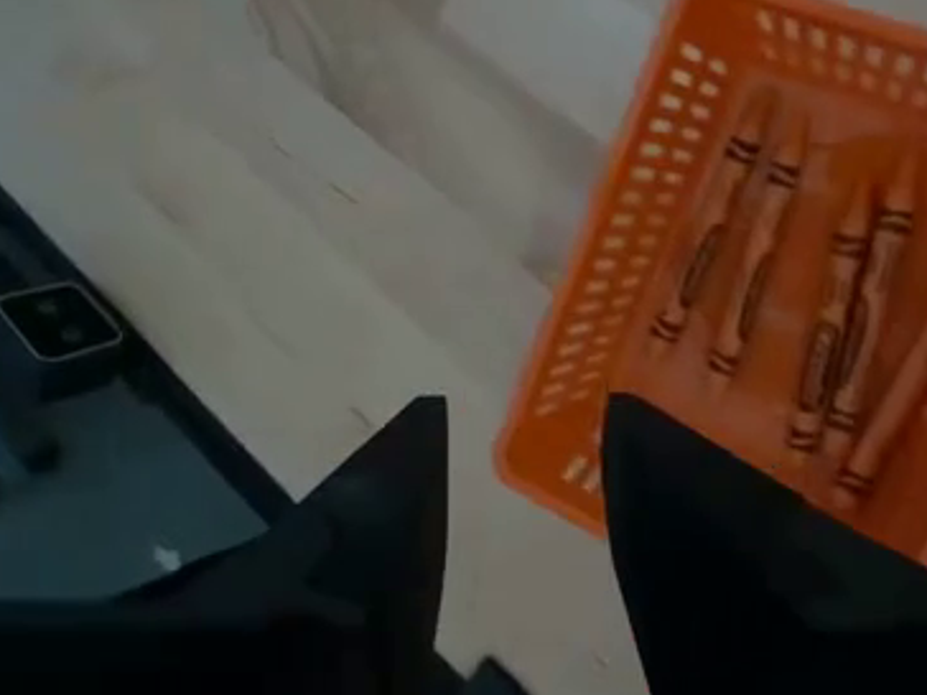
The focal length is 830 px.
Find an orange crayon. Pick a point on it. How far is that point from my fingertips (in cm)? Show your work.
Where the fingertips would meet: pixel (532, 420), depth: about 10.9 cm
Orange crayon: pixel (742, 304), depth: about 25.8 cm
Ahead = object depth - fingertip depth = 25.8 - 10.9 = 14.9 cm
Right of the fingertips: about 8.0 cm
Down from the fingertips: about -1.1 cm
Distance = sqrt(ahead^2 + right^2 + down^2) = sqrt(14.9^2 + 8.0^2 + (-1.1)^2) = 16.9 cm
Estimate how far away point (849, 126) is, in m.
0.240
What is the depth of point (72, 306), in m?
0.374
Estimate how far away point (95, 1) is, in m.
0.376
